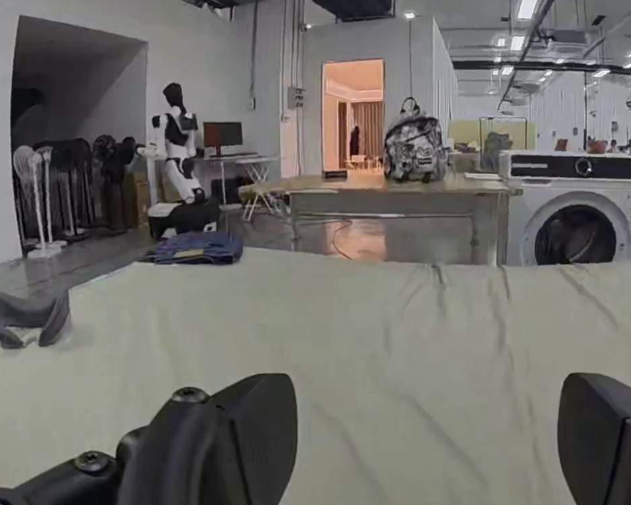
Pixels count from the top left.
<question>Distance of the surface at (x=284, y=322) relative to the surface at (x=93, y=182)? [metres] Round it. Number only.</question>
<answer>4.8</answer>
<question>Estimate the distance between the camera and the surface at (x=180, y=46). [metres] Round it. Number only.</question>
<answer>4.9</answer>
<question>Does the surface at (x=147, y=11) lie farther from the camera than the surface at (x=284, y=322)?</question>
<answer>Yes.</answer>
